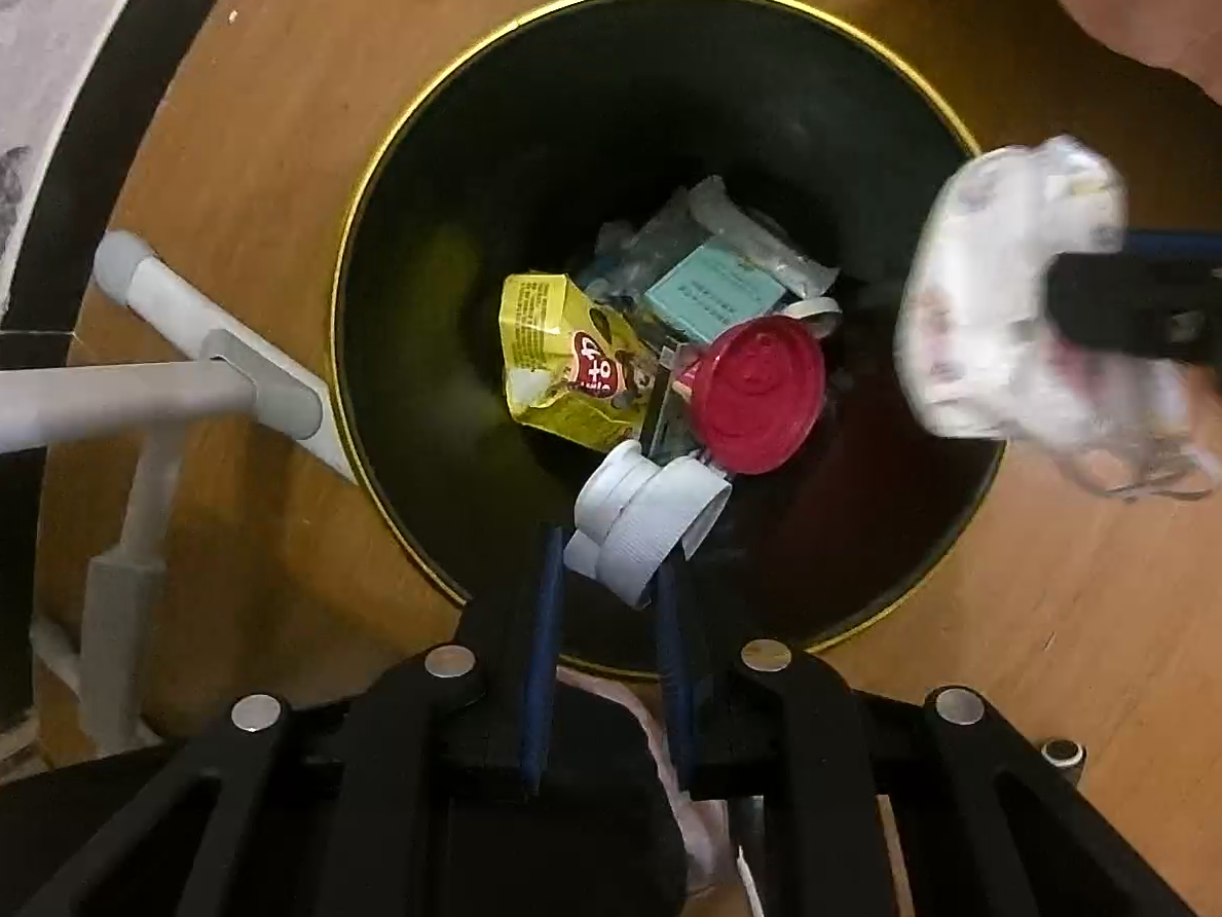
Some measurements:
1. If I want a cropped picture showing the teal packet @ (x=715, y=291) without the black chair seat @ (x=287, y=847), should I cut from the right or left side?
Left.
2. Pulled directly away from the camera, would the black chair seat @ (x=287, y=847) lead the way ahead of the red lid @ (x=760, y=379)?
No.
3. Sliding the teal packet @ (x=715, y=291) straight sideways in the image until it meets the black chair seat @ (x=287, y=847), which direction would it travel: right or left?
Left.
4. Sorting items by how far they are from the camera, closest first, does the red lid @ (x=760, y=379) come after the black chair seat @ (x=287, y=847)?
Yes.
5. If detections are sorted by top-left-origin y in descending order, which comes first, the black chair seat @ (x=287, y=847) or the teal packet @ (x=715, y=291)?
The black chair seat.
